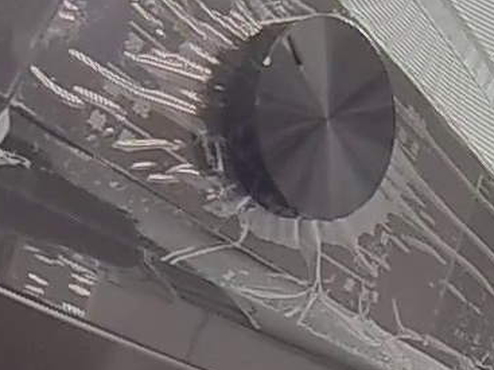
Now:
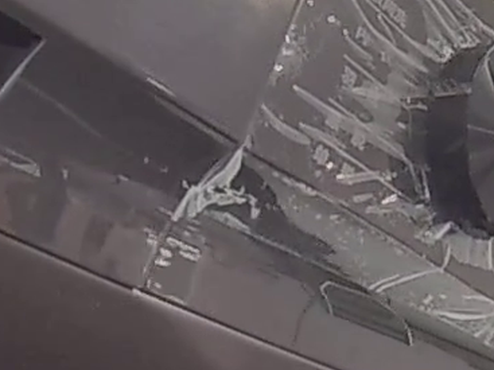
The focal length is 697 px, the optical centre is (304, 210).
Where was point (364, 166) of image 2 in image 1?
[147, 133]
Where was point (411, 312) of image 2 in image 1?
[211, 287]
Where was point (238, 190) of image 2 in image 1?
[10, 151]
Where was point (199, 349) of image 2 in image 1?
out of view
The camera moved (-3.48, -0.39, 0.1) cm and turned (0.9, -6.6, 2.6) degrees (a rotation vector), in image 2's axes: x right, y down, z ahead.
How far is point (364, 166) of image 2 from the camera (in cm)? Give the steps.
In image 1: (147, 133)
Lens distortion: small
With the camera's turn undone = (147, 133) rotated by (-0.9, 6.6, -2.6) degrees = (227, 151)
Parallax in x = 227 - 364 = -137 px
Pixels from centre = 227 - 304 = -77 px
Depth = (focal length * move right - pixels from centre * move ahead) / parallax = (697 * (-3.48) - (-77) * 0.1) / (-137) = (-2425.56 - (-7.7)) / (-137) = -2417.86 / (-137) = 17.6 cm
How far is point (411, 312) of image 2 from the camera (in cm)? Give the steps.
In image 1: (211, 287)
Lens distortion: small
With the camera's turn undone = (211, 287) rotated by (-0.9, 6.6, -2.6) degrees = (296, 300)
Parallax in x = 296 - 411 = -115 px
Pixels from centre = 296 - 304 = -8 px
Depth = (focal length * move right - pixels from centre * move ahead) / parallax = (697 * (-3.48) - (-8) * 0.1) / (-115) = (-2425.56 - (-0.8)) / (-115) = -2424.76 / (-115) = 21.1 cm
